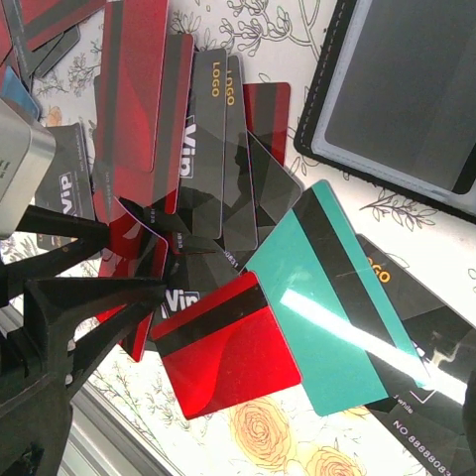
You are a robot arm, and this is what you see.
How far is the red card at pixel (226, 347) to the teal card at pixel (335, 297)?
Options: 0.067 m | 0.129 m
0.067 m

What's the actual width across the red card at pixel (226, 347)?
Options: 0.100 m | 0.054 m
0.054 m

